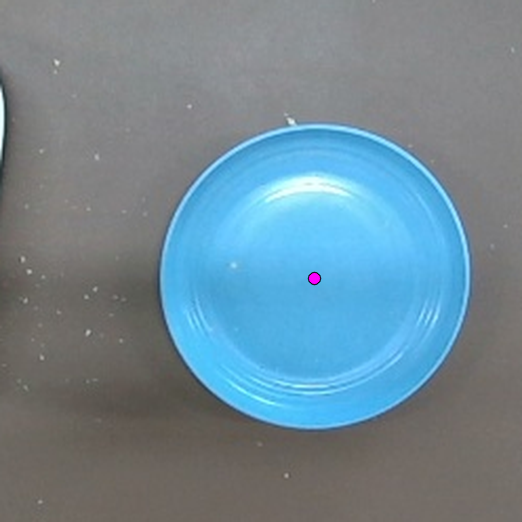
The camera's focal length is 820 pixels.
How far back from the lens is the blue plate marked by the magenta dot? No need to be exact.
54 centimeters
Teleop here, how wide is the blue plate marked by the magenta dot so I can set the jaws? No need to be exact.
20 centimeters
